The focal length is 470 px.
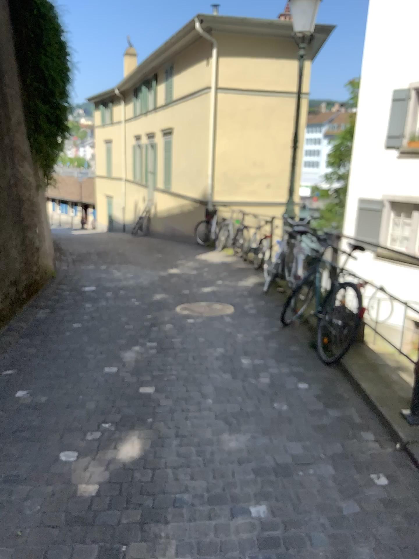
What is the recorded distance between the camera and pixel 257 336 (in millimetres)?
4637

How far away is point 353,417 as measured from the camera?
293 cm

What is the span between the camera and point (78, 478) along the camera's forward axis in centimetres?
232

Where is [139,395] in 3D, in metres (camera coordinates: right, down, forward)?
(-0.49, 0.81, 3.27)

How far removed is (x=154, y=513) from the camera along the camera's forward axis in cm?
207

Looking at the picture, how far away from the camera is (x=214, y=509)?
2.10m

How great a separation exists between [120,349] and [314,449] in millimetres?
2176

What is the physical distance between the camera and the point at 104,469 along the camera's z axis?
239 centimetres

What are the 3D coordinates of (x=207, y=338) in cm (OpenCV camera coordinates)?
(-3, 58, 455)

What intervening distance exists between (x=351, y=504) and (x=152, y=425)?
123 centimetres

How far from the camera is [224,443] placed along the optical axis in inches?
104

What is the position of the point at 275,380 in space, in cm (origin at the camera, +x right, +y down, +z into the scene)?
(48, 77, 354)

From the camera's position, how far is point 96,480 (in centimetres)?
230

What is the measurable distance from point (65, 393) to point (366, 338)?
103 inches

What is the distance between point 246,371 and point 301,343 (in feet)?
3.05

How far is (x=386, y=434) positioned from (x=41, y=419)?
2072mm

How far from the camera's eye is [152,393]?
10.9ft
